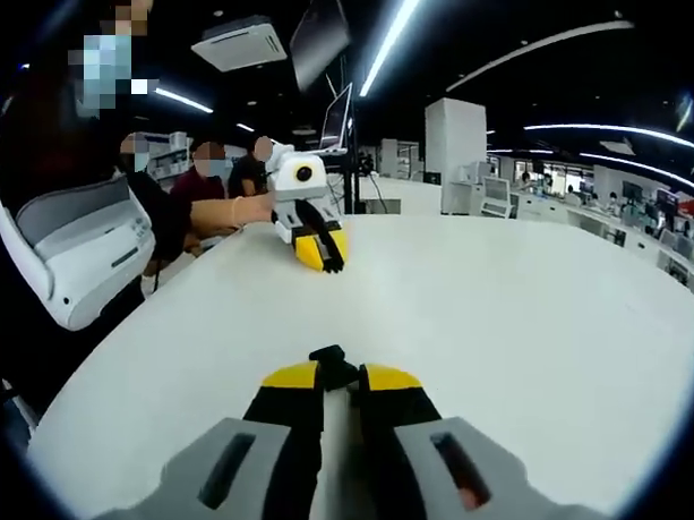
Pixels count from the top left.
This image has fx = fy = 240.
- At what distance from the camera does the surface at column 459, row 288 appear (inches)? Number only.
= 8.6
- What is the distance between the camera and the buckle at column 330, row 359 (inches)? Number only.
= 5.0
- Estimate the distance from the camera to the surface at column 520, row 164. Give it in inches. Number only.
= 167.9
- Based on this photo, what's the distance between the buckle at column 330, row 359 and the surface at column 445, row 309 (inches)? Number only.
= 4.3
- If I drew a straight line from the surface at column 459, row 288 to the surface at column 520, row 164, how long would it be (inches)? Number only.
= 243.0
